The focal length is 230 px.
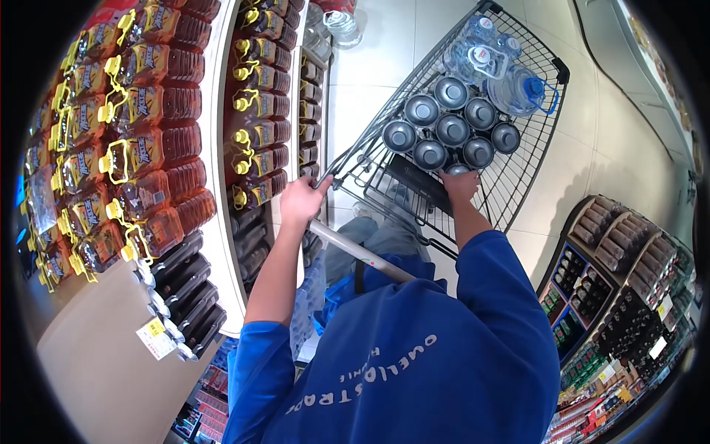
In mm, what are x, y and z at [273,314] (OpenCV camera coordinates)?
(-145, 132, 329)

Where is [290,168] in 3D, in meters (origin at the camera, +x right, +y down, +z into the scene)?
(-0.301, -0.262, 0.883)

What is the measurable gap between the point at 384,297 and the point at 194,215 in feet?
1.554

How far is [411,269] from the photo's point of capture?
567 mm

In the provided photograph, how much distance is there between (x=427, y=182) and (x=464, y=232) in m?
0.268

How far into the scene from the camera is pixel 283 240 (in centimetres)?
40.2

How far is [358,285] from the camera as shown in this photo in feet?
1.810

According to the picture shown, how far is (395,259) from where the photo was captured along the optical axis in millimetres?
586

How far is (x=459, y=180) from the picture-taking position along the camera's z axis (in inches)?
23.87

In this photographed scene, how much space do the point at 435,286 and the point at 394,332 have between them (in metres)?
0.202

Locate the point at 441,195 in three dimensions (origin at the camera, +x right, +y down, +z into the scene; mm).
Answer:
(240, -113, 668)

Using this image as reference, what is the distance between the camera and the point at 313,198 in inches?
17.17

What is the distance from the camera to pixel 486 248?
345mm

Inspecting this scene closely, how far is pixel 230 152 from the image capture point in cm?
79.3

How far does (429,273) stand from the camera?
57.7 cm
